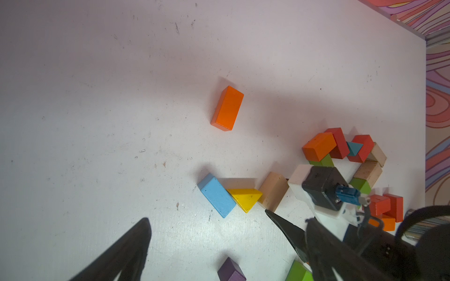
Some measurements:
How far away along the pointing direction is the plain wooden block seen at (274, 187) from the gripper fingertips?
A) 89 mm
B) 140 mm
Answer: B
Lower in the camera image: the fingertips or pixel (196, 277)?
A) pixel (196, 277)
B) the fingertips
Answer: A
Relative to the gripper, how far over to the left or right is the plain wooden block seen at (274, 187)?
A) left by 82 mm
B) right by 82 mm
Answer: B
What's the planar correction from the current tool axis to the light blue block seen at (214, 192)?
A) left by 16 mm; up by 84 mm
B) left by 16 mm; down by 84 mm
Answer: B
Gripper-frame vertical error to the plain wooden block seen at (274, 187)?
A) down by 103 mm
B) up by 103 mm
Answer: A
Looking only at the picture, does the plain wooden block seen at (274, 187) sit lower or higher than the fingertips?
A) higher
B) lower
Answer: A
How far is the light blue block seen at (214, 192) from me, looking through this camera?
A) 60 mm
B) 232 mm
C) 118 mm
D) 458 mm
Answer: B
